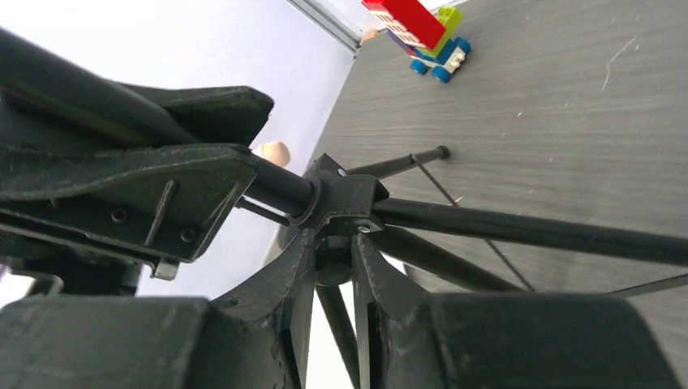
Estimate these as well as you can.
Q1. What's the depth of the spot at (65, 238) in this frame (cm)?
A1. 15.6 centimetres.

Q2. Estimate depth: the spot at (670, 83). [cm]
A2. 28.8 centimetres.

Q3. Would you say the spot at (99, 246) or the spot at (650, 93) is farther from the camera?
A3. The spot at (650, 93).

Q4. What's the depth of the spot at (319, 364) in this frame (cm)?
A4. 48.6 centimetres.

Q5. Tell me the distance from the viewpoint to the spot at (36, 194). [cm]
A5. 12.7 centimetres.

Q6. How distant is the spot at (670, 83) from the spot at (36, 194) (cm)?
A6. 42.8 centimetres.

